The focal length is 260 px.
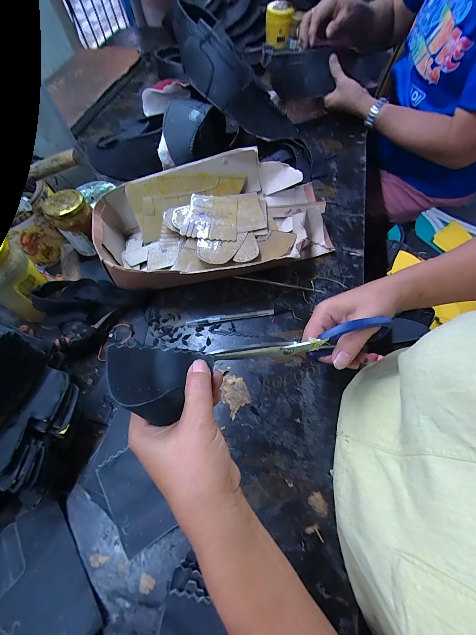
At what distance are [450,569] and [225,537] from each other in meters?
0.125

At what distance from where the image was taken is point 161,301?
424mm

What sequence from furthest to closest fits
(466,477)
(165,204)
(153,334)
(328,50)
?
(328,50) > (165,204) > (153,334) > (466,477)

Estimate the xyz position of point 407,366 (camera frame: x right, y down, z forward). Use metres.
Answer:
(0.150, 0.044, 0.230)

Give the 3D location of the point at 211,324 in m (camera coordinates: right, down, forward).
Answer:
(-0.041, 0.011, 0.395)

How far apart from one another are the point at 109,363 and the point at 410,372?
0.250 meters

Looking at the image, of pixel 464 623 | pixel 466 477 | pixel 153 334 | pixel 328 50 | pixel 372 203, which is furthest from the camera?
pixel 372 203

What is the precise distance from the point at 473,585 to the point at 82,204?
548 mm

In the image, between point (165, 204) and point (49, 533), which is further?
point (165, 204)

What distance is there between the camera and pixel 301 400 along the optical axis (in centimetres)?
33.4

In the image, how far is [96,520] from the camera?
293 mm

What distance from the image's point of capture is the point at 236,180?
1.499ft

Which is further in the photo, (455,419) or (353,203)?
(353,203)

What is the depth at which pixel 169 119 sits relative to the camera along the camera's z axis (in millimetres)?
473

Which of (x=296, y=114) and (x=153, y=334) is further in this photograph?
(x=296, y=114)

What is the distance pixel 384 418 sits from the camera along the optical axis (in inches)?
10.10

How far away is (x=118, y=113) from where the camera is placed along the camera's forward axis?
30.30 inches

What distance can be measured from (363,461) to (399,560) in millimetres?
85

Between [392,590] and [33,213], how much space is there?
59.7 centimetres

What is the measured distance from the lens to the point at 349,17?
57.4 cm

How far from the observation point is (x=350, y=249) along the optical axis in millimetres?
440

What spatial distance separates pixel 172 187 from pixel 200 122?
5.61 inches
